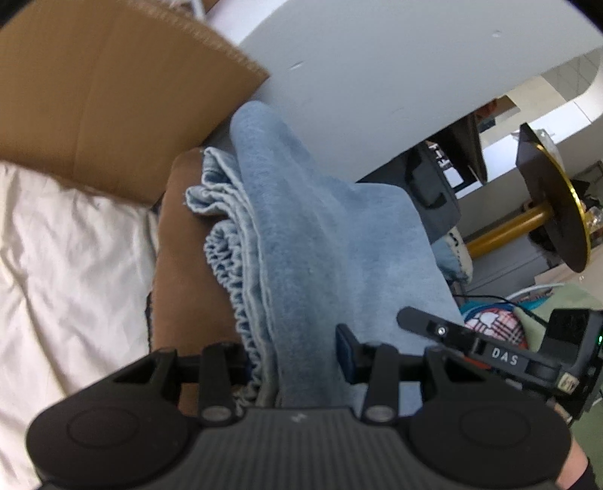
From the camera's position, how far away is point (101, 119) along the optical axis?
0.147 metres

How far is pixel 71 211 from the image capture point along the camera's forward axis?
0.169m

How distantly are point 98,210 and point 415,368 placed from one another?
254 millimetres

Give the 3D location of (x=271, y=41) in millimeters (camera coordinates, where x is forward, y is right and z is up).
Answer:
(153, -20, 158)

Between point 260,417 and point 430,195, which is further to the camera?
point 430,195

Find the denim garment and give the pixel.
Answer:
(324, 241)

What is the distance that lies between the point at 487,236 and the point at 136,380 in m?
1.124

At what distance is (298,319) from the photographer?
0.395ft

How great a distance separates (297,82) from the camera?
0.191 meters

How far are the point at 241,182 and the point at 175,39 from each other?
0.098 m

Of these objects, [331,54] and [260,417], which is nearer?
[260,417]

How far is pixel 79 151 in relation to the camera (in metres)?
0.167

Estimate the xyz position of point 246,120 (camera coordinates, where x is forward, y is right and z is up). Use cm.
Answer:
(13.7, -2.9, 7.6)

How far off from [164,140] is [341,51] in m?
0.154

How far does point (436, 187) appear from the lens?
0.560 meters

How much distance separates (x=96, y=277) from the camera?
182 millimetres

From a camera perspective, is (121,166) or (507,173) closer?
(121,166)

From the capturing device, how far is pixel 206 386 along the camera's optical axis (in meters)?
0.071
